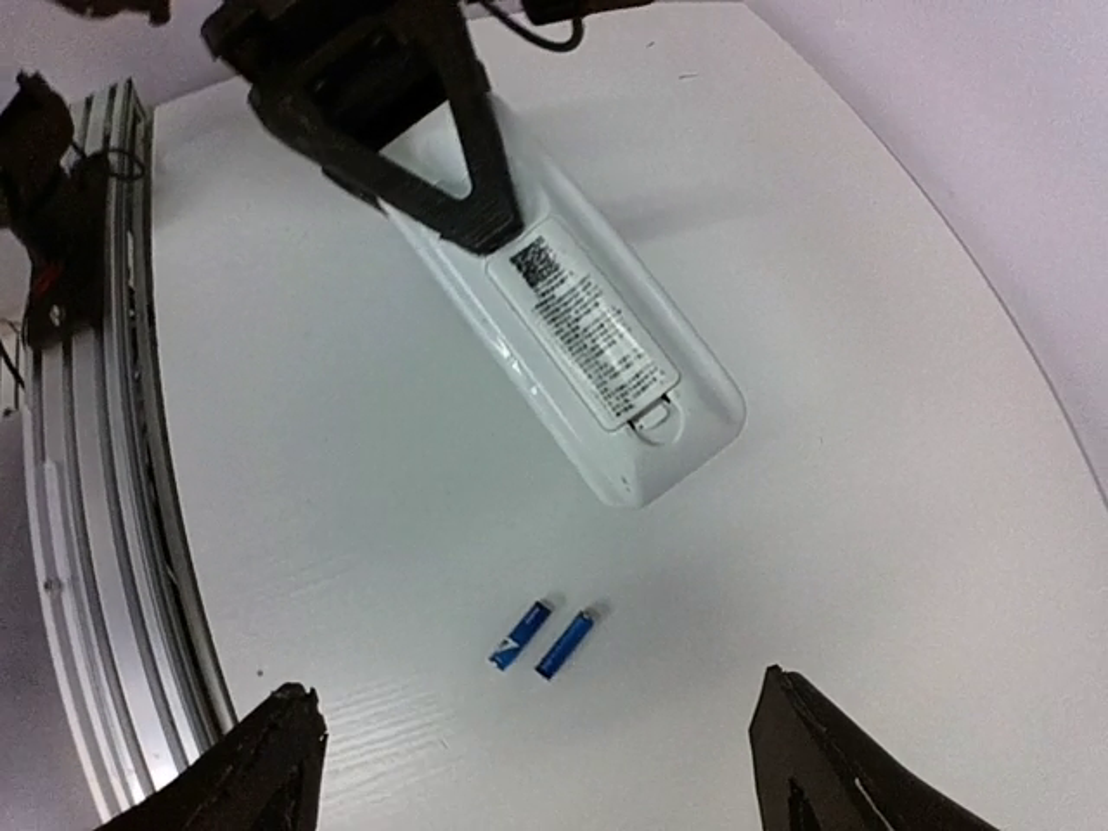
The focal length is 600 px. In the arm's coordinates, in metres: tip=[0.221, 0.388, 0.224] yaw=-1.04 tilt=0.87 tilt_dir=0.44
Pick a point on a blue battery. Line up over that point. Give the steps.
Blue battery: pixel (506, 653)
Where the gripper would land: (496, 677)
Error right in the picture ≈ 0.006 m
Error up in the picture ≈ 0.014 m
Picture right, in the arm's axes = (cos(yaw), sin(yaw)) = (cos(-1.04), sin(-1.04)) = (0.506, -0.862)
Picture up, in the arm's axes = (-sin(yaw), cos(yaw)) = (0.862, 0.506)
Move = error right * picture right + error up * picture up = 0.006 * (0.506, -0.862) + 0.014 * (0.862, 0.506) = (0.015, 0.002) m
Goal = tip + move = (0.221, 0.388) + (0.015, 0.002) = (0.236, 0.390) m
Length of the move = sqrt(0.015^2 + 0.002^2) = 0.015 m
Lined up already (within 0.02 m)? 0.015 < 0.02, so yes
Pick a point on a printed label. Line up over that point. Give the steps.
Printed label: pixel (591, 333)
Where the gripper would land: (496, 677)
Error right in the picture ≈ 0.018 m
Error up in the picture ≈ 0.090 m
Picture right, in the arm's axes = (cos(yaw), sin(yaw)) = (cos(-1.04), sin(-1.04)) = (0.506, -0.862)
Picture up, in the arm's axes = (-sin(yaw), cos(yaw)) = (0.862, 0.506)
Move = error right * picture right + error up * picture up = 0.018 * (0.506, -0.862) + 0.090 * (0.862, 0.506) = (0.087, 0.030) m
Goal = tip + move = (0.221, 0.388) + (0.087, 0.030) = (0.308, 0.418) m
Length of the move = sqrt(0.087^2 + 0.030^2) = 0.092 m
Lined up already (within 0.02 m)? 0.092 >= 0.02, so no
